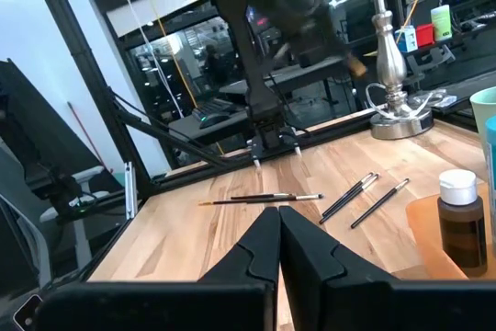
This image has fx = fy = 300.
claw tip to the brown bottle near [462, 225] distance ... 0.223 meters
